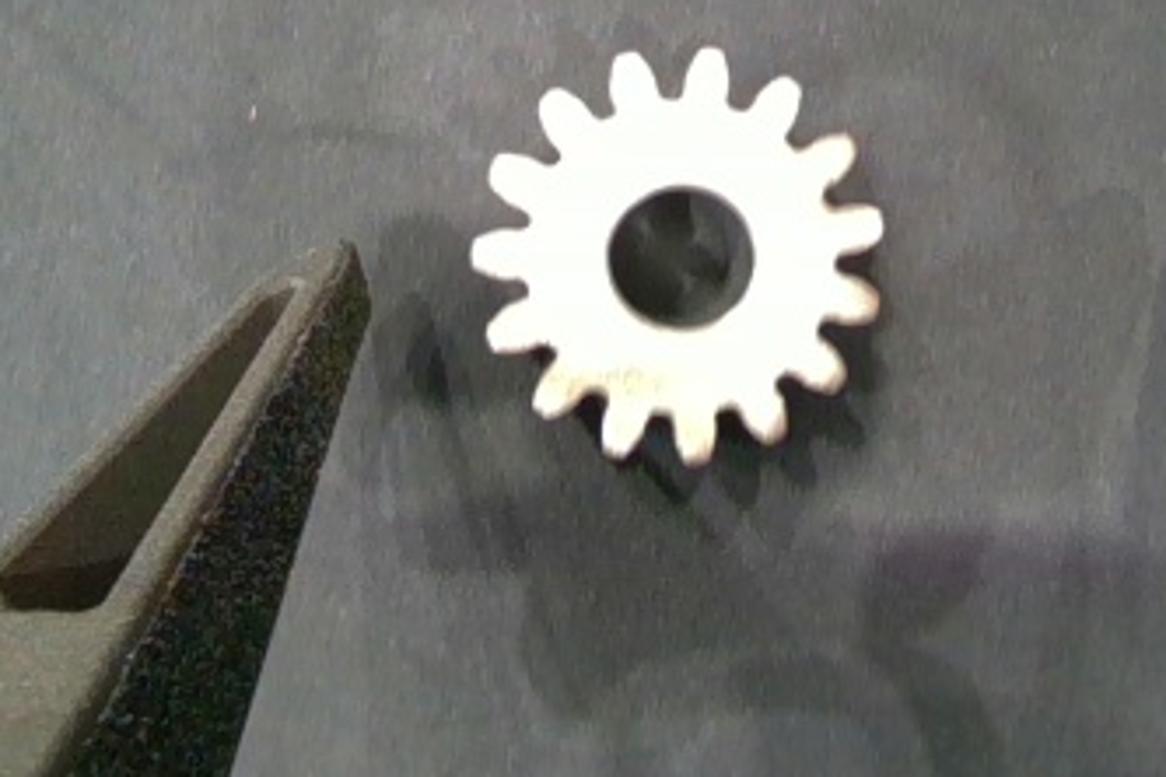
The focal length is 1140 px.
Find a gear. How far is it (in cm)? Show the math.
Pixel: (667, 369)
Opposite edges: (474, 257), (842, 257)
Span in pixels = 842 − 474 = 368 px
Actual span ≈ 3.8 cm
Depth = focal length × actual span / span in pixels = 1140 × 3.8 / 368 = 11.8 cm
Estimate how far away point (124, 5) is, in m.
0.133
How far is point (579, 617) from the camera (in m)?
0.144
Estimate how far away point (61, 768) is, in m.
0.066
